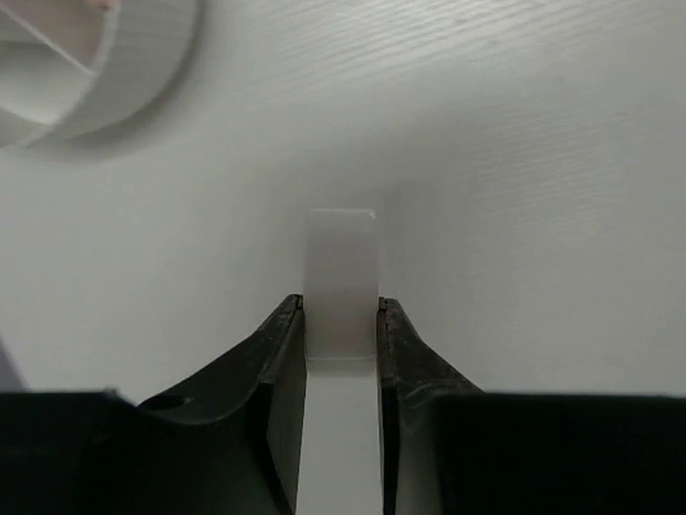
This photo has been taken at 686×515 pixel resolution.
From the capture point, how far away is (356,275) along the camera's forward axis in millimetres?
156

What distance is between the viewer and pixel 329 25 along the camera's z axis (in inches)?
10.01

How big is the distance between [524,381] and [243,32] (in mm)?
254

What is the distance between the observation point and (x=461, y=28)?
247 mm

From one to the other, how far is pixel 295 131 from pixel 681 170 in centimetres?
20.2

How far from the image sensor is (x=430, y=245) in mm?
288

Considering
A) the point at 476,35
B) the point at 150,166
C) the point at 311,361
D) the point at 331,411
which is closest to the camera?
the point at 311,361

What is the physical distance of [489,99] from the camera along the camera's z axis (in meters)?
0.257

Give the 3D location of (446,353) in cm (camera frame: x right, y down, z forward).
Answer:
(6.3, 5.8, 31.0)

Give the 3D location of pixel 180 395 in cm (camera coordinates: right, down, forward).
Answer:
(-2.5, 2.1, 7.9)

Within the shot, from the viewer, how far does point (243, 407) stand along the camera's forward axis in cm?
7.3

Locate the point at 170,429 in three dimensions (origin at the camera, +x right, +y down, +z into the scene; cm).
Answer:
(-1.6, 1.6, 4.7)

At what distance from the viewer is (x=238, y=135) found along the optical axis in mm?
280

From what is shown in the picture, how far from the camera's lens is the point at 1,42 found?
0.243 m

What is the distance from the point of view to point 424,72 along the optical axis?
0.841ft

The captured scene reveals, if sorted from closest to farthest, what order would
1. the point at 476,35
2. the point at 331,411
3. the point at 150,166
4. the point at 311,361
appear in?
the point at 311,361
the point at 476,35
the point at 150,166
the point at 331,411

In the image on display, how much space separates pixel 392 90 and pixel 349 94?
2.2 cm

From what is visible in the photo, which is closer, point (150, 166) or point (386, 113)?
point (386, 113)

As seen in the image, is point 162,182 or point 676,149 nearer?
point 676,149

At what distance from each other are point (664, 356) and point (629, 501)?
0.318 meters

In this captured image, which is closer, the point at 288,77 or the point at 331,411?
the point at 288,77

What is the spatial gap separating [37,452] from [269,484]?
6.4 centimetres

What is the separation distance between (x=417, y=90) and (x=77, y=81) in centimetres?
17.2
